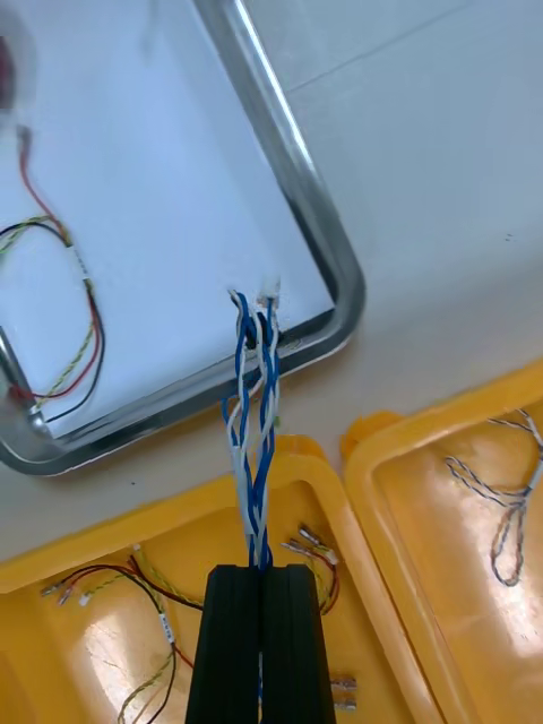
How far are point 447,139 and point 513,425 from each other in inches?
7.47

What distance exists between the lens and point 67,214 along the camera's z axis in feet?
0.96

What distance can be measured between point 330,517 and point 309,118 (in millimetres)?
241

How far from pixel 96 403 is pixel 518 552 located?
0.31 meters

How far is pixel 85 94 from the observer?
283mm

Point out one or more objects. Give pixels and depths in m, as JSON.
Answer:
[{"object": "metal tray", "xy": [339, 283], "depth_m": 0.270}]

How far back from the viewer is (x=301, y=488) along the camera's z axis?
0.31 meters

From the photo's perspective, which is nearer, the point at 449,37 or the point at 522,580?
the point at 449,37

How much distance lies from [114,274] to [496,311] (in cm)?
25.1

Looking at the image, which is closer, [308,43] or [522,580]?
[308,43]

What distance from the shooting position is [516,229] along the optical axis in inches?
11.12

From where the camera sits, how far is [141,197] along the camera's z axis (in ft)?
0.94

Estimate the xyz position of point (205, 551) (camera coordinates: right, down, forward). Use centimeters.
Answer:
(-4.0, 13.4, 31.5)

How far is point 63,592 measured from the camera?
1.052 feet

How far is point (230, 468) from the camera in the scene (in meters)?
0.31

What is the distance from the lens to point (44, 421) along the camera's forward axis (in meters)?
0.31

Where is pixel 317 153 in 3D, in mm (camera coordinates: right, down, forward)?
(35, -133, 283)
